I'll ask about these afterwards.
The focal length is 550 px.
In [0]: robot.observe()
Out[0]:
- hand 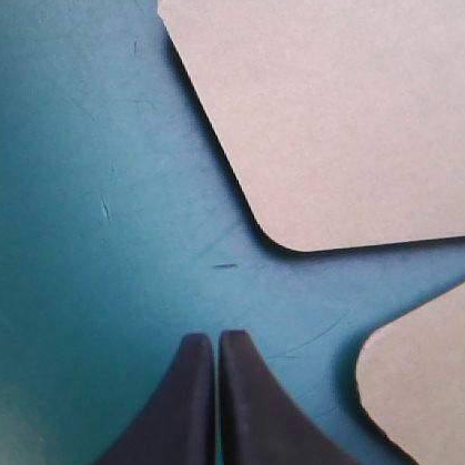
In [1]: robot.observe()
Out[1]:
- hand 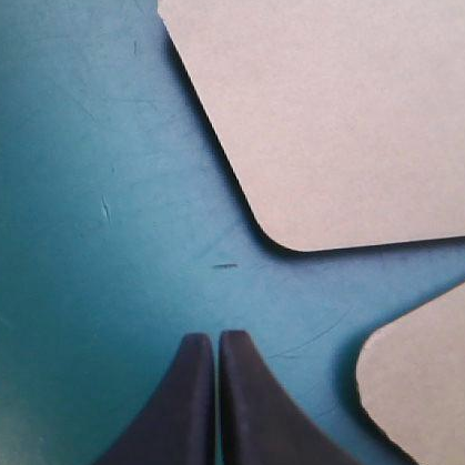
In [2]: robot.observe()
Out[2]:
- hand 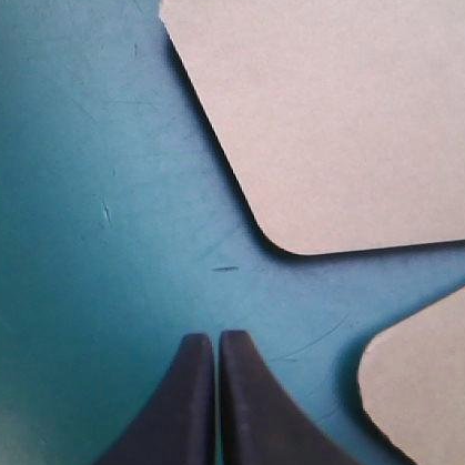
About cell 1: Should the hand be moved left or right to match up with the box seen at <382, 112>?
right
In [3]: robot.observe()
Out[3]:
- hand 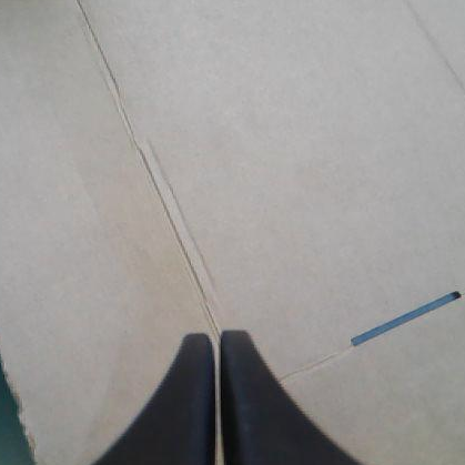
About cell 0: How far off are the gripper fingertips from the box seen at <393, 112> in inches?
5.8 in
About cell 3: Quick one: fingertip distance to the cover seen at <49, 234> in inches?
7.6 in
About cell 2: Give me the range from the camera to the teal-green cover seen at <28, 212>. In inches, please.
8.4 in
